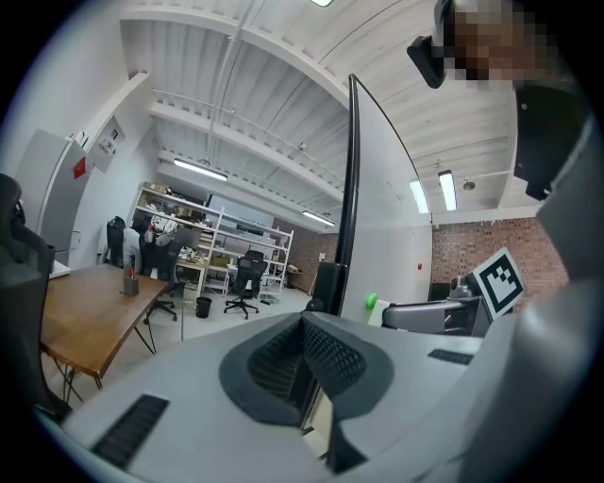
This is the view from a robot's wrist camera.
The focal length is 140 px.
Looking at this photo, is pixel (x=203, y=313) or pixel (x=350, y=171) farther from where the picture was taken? pixel (x=203, y=313)
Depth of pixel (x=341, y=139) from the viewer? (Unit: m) approx. 2.11 metres
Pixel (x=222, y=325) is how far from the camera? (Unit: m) approx. 2.00 metres
